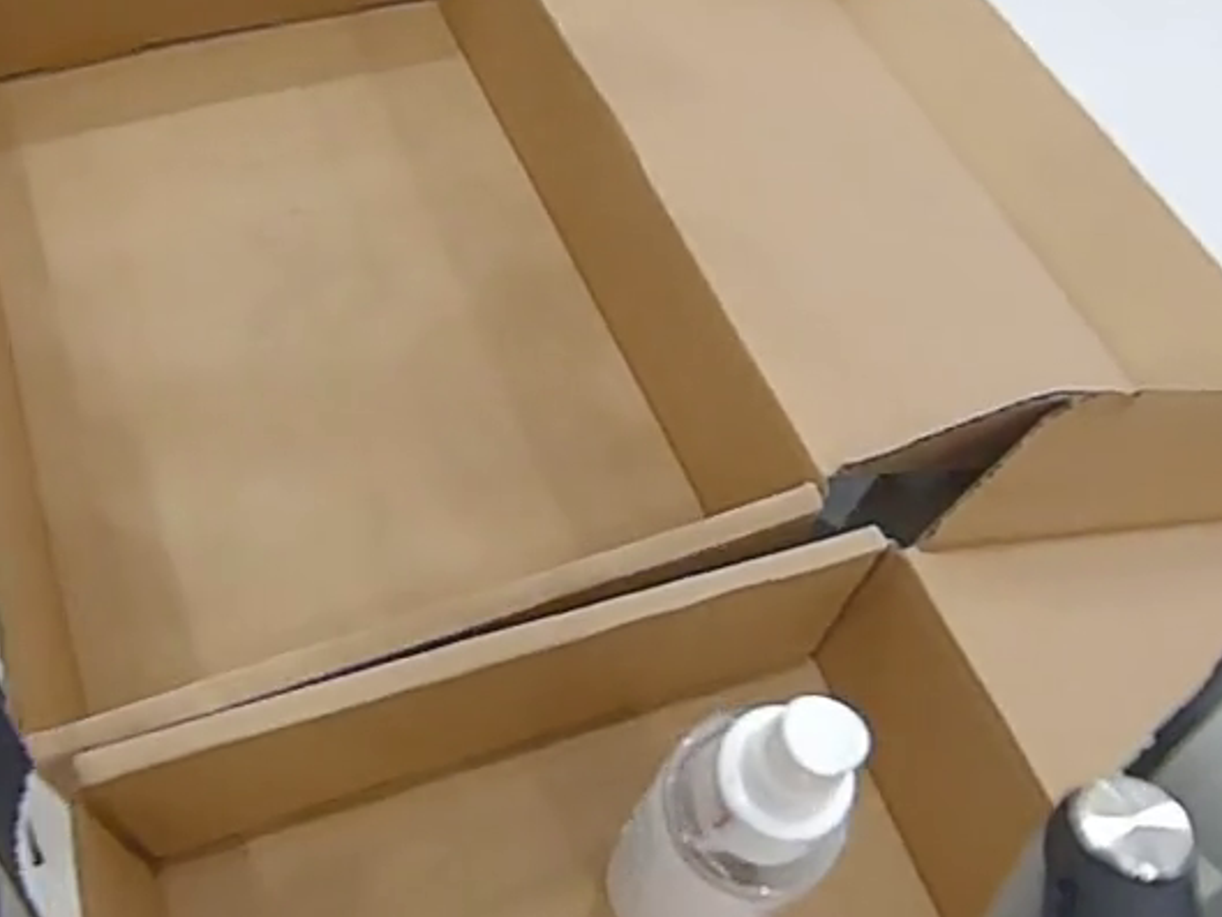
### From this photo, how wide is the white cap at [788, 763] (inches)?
Maybe 1.0 inches.

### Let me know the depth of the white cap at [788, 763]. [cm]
Approximately 19.9 centimetres.

